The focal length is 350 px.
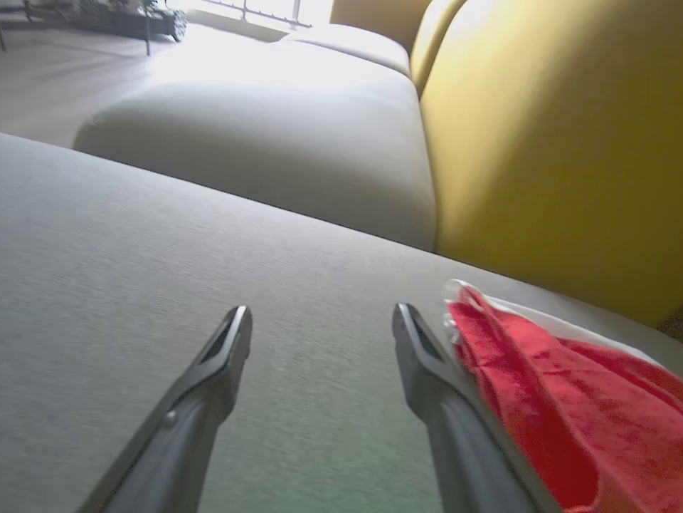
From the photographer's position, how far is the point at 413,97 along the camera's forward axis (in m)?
1.138

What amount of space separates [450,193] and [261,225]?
1.272 ft

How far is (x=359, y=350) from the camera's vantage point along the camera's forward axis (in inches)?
9.24

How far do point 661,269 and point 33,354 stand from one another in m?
0.624

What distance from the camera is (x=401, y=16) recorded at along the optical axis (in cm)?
236.5

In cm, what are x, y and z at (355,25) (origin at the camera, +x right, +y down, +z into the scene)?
(8.8, -152.6, 244.1)

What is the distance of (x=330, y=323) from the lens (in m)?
0.247

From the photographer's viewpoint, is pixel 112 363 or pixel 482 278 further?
pixel 482 278

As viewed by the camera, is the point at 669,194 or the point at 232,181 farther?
the point at 232,181

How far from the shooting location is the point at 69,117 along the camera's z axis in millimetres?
1274

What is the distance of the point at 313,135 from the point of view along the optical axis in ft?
1.991

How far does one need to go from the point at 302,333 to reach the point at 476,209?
377mm

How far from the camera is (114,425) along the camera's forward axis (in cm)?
15.5

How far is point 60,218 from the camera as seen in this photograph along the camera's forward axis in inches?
10.32

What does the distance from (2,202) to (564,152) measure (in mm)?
549

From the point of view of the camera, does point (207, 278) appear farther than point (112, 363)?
Yes

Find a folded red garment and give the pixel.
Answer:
[571, 399]

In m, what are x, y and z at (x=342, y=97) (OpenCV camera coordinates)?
(0.001, -0.367, 0.846)
